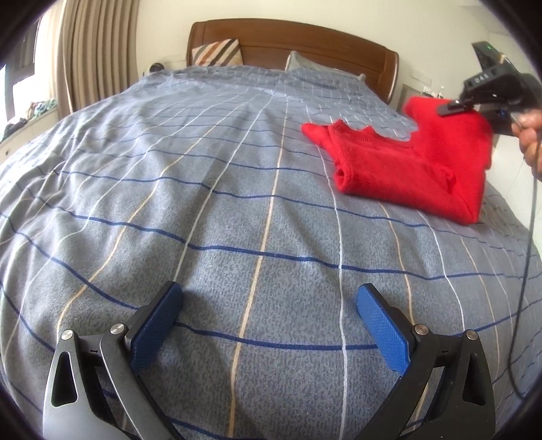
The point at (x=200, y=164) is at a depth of 18 centimetres.
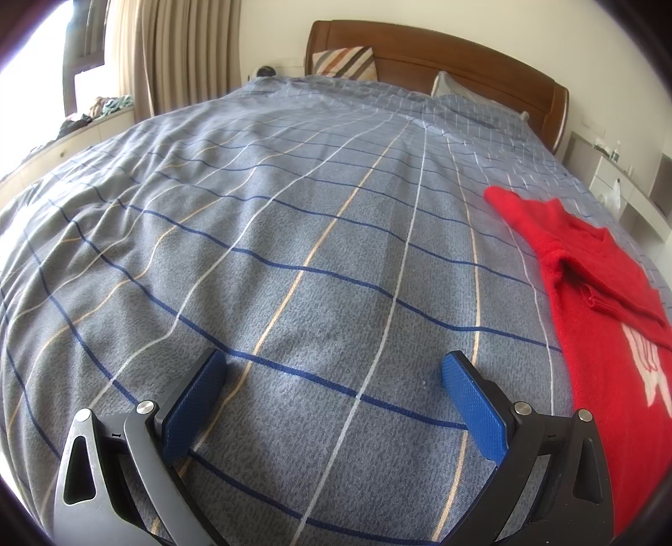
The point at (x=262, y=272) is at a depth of 12 centimetres.
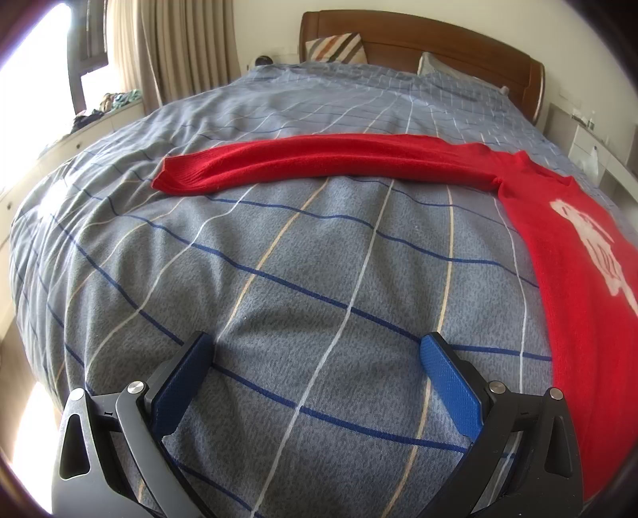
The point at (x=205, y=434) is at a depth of 7 centimetres.
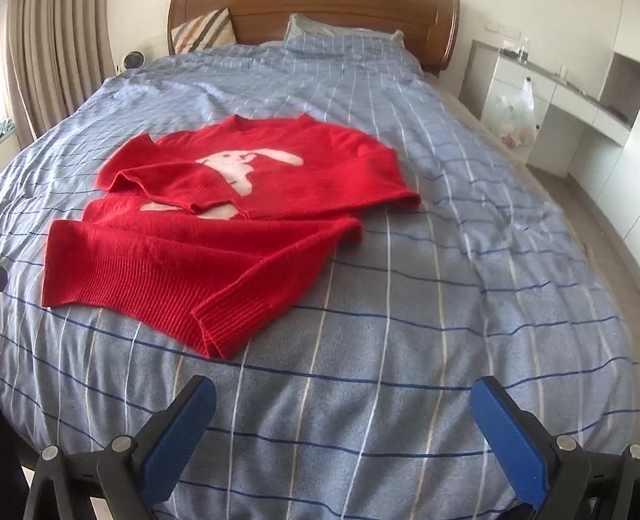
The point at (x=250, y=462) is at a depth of 17 centimetres.
